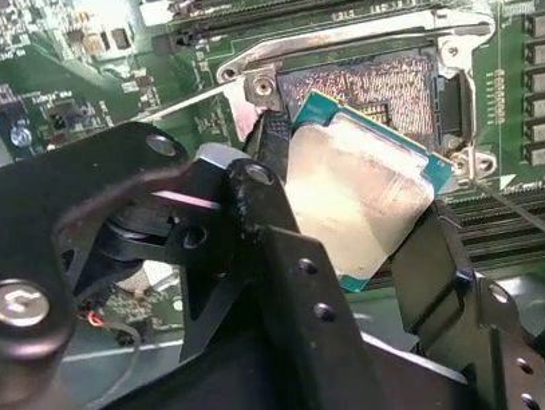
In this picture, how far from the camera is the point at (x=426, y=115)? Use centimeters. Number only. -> 20.2
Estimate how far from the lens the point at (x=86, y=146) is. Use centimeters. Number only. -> 9.4
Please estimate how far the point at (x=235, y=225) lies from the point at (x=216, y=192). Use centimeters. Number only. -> 1.3
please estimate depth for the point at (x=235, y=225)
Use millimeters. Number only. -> 100
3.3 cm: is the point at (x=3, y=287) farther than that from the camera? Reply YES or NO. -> YES
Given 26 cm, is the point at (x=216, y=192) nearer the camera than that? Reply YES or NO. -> YES
